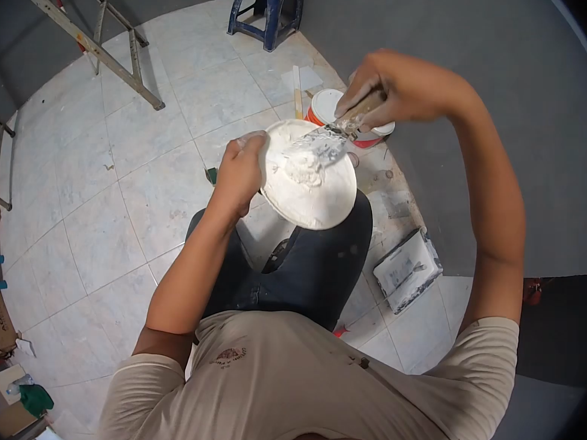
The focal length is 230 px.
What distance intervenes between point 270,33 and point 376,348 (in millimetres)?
1660

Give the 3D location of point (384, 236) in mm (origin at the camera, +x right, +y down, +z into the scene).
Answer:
(428, 79, 1030)

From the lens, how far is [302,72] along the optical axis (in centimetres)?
102.9

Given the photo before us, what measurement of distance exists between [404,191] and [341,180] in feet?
2.767

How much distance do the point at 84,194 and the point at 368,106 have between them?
1.167 metres

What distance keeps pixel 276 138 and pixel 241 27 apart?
1.119 m

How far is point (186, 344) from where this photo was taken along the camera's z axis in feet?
1.079

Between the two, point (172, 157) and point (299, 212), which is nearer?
point (299, 212)

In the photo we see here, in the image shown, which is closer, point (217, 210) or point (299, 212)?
point (217, 210)

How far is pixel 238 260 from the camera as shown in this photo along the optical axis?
0.607m

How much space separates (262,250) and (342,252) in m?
0.443

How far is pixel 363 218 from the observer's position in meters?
0.527

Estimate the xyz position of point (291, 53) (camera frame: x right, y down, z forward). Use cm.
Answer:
(0.4, -92.8, 104.9)

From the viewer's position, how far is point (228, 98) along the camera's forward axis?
93.4 cm

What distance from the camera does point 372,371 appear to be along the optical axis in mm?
247

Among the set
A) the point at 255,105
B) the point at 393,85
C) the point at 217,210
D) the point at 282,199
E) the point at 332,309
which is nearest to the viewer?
the point at 393,85

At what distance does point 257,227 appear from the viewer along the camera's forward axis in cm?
89.0

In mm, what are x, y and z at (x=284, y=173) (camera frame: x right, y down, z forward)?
(-13, -69, 337)

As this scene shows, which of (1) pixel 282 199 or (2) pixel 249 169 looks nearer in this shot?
(2) pixel 249 169

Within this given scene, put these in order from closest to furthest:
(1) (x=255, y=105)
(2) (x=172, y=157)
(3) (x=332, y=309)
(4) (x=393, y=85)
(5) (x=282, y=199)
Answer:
(4) (x=393, y=85), (5) (x=282, y=199), (3) (x=332, y=309), (2) (x=172, y=157), (1) (x=255, y=105)

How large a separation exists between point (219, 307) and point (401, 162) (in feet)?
3.485

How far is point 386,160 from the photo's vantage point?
1.082m

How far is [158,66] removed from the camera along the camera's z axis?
874 mm
